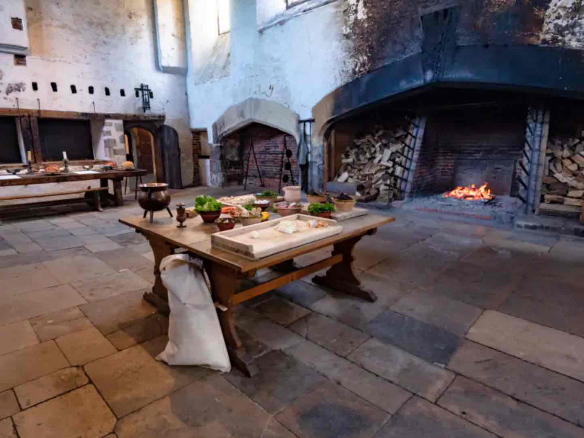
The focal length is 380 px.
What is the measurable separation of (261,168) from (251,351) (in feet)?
25.1

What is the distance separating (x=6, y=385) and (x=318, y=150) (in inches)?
245

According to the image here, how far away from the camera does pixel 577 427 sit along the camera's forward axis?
1.82m

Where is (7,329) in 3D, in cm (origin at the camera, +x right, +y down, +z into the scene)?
(-207, 80, 265)

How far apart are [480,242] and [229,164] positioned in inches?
269

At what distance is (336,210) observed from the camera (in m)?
3.12

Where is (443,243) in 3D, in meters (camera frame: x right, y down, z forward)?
(1.84, 0.30, 4.68)

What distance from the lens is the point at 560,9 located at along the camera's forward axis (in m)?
4.65

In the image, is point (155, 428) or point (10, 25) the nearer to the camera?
point (155, 428)

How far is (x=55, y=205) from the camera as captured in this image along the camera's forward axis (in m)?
7.25

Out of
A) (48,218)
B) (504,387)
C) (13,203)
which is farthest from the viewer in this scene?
(13,203)

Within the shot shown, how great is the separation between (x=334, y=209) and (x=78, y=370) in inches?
81.1

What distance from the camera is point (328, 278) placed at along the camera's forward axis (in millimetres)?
3400

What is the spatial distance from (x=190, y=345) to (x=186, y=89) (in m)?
9.10

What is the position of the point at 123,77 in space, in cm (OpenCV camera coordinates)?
(-395, -331, 867)

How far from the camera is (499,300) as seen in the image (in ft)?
10.3

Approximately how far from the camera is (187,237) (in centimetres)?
249

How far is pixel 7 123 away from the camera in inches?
295

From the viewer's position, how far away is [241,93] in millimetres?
8684

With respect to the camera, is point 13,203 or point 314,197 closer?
point 314,197

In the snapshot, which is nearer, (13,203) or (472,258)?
(472,258)

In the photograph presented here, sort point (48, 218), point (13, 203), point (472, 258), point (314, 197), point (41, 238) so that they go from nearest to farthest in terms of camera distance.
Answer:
1. point (314, 197)
2. point (472, 258)
3. point (41, 238)
4. point (48, 218)
5. point (13, 203)

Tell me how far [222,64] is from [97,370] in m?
8.53
